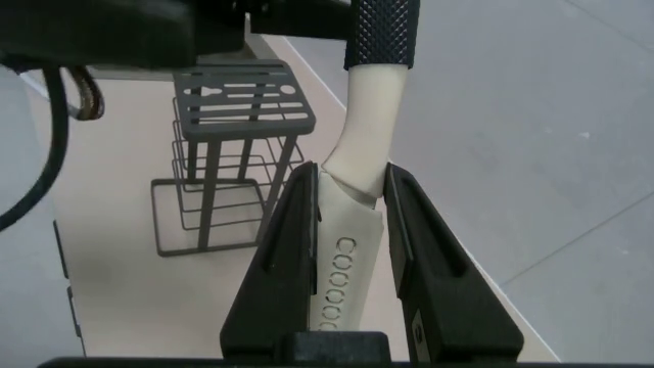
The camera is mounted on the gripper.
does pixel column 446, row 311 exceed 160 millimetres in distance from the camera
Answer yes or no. No
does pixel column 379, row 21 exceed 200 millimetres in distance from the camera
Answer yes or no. No
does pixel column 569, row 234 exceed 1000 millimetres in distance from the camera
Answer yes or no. No
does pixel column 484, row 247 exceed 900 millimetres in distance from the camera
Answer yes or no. No
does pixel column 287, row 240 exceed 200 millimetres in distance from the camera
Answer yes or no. No
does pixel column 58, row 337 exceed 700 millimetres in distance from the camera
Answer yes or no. Yes
